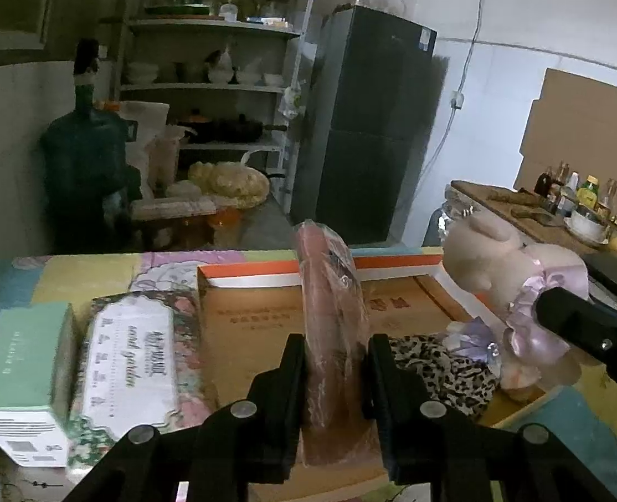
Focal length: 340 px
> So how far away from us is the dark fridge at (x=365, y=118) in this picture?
That's 181.5 cm.
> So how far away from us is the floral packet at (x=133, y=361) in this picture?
That's 17.0 cm.
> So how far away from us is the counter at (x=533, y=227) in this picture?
That's 90.0 cm.
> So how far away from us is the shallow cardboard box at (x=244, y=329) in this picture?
That's 28.9 cm.
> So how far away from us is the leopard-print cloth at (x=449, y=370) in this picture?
That's 23.4 cm.
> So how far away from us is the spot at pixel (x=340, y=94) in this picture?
That's 168.6 cm.
